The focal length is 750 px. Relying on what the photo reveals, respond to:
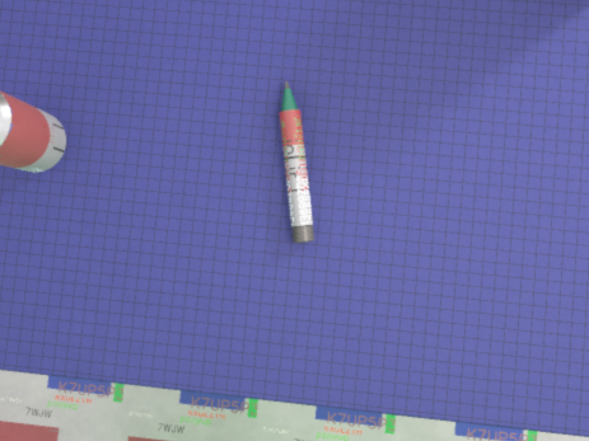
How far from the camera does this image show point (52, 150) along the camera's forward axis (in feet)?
2.00

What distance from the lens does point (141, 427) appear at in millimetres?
1347

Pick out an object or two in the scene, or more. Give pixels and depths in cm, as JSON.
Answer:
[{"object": "can", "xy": [0, 128], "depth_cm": 50.7}, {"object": "marker", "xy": [295, 169], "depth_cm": 62.2}]

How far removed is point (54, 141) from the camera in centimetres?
60.5

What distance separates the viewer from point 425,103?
25.18 inches

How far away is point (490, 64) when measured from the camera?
64.0 centimetres

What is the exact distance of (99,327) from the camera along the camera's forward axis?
638mm

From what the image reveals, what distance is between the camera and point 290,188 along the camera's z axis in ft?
2.05

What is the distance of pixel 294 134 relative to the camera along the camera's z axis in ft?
2.04

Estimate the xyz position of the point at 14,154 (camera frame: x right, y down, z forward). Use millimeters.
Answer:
(-208, -49, 545)
